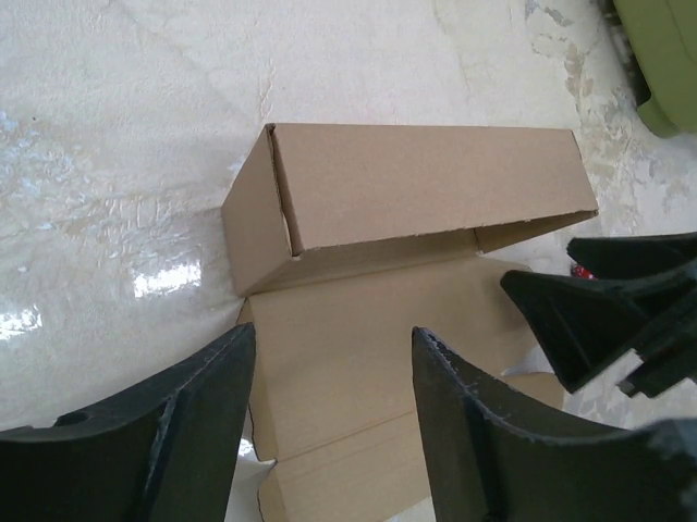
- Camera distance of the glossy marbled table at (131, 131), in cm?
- 21.5 cm
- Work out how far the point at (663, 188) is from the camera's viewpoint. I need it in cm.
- 45.7 cm
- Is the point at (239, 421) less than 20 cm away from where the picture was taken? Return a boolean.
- true
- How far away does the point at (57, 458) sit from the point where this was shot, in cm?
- 4.8 cm
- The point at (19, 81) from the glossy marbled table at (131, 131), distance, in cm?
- 4.9 cm
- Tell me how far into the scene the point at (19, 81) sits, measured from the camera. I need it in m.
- 0.196 m
